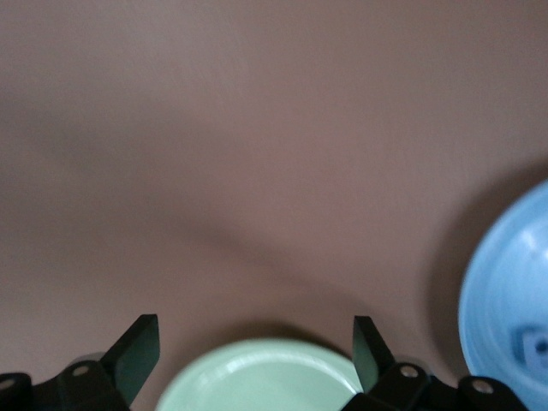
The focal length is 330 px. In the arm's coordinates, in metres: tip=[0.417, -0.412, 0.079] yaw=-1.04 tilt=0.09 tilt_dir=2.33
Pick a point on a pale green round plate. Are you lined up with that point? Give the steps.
Pale green round plate: pixel (253, 374)
Spot straight below the gripper: (273, 278)
Gap right in the picture ≈ -0.016 m
Gap up in the picture ≈ -0.076 m
Picture right, in the arm's axes = (cos(yaw), sin(yaw)) = (cos(-1.04), sin(-1.04)) = (0.506, -0.862)
Picture up, in the arm's axes = (-sin(yaw), cos(yaw)) = (0.862, 0.506)
Move = gap right · picture right + gap up · picture up = -0.016 · (0.506, -0.862) + (-0.076) · (0.862, 0.506) = (-0.074, -0.025) m
New position = tip + move = (0.417, -0.412) + (-0.074, -0.025) = (0.343, -0.437) m
Distance to move = √((-0.074)² + (-0.025)²) = 0.078 m
Lined up (within 0.02 m)? 0.078 ≥ 0.02, so no
